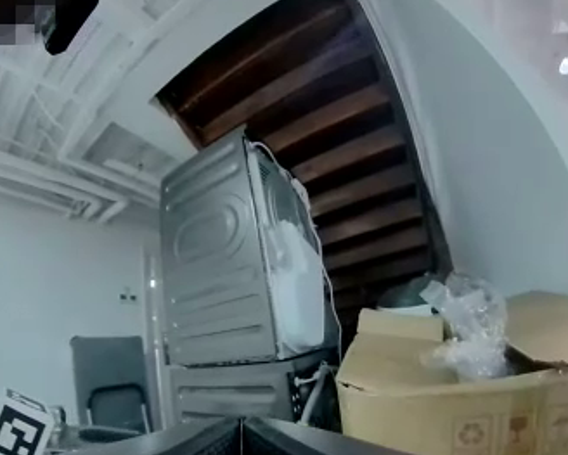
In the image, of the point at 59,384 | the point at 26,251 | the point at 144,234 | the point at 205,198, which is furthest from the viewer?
the point at 144,234

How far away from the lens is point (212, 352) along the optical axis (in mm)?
756

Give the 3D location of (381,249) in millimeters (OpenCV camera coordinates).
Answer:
(799, 166, 2098)

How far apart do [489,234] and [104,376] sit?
8.305ft

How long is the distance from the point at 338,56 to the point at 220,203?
1150mm

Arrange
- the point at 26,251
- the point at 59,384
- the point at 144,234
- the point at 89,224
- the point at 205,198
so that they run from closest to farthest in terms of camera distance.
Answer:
1. the point at 205,198
2. the point at 59,384
3. the point at 26,251
4. the point at 89,224
5. the point at 144,234

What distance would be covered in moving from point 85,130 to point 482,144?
2.014 meters

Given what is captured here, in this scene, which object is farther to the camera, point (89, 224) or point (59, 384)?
point (89, 224)

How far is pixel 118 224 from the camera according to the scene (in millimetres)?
2375

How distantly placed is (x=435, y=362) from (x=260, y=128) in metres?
1.619

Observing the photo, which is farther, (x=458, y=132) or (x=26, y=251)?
(x=26, y=251)

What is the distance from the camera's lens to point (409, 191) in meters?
1.832

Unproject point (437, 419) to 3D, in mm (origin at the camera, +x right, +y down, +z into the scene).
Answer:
(198, 224, 247)

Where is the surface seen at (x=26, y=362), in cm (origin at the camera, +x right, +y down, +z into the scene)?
(-179.1, 85.6, 114.7)

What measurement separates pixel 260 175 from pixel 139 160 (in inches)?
58.74

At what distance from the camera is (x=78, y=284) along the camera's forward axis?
1.765m

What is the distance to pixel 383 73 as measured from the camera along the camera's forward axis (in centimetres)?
142.1

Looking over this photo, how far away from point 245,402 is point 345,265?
66.66 inches

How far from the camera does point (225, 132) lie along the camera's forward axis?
1645 millimetres

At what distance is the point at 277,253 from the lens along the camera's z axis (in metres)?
0.839

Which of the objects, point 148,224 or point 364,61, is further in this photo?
point 148,224

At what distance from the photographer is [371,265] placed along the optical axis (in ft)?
7.437

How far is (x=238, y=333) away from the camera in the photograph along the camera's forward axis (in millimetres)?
736
